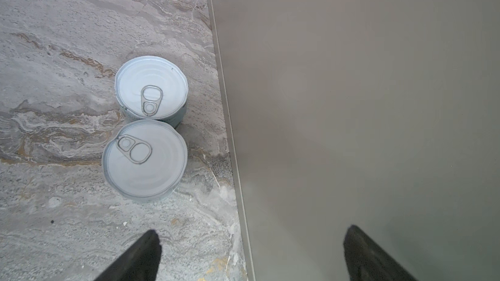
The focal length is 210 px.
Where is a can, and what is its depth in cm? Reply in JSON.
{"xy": [151, 81], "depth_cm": 23.1}
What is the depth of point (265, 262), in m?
0.219
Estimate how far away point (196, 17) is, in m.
0.365
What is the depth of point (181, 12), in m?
0.358
